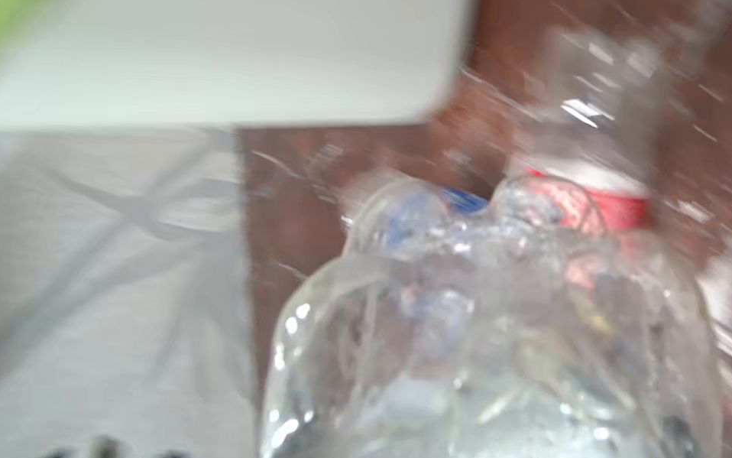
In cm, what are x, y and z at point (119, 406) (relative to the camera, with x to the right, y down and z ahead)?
(-29.9, 20.2, 78.8)

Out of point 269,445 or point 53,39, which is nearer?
point 269,445

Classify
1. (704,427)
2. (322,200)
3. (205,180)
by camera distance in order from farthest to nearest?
1. (205,180)
2. (322,200)
3. (704,427)

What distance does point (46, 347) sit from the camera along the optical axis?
759 mm

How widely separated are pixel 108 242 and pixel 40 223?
77mm

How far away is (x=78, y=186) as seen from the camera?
79.1 centimetres

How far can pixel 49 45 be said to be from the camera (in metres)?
0.23

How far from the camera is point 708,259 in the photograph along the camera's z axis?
22.3 centimetres

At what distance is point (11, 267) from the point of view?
750 mm

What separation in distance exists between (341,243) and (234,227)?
0.37 meters

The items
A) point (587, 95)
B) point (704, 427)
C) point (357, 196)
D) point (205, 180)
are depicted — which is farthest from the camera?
point (205, 180)

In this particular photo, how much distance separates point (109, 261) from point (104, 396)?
0.520 ft

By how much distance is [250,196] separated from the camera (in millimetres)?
773

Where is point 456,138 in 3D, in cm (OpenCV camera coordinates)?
(6.8, -6.3, 37.8)

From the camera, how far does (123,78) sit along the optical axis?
25.8 centimetres

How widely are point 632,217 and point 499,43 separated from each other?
6.21 inches

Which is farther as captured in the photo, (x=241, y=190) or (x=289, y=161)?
(x=241, y=190)

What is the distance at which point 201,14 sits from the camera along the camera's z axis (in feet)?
0.85

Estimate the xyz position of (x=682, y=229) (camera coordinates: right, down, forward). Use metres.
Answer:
(0.156, 0.002, 0.232)

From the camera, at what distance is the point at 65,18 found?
23.0cm

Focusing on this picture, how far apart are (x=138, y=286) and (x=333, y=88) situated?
0.58 metres

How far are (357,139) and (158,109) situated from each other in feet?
0.80

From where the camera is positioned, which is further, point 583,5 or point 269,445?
point 583,5
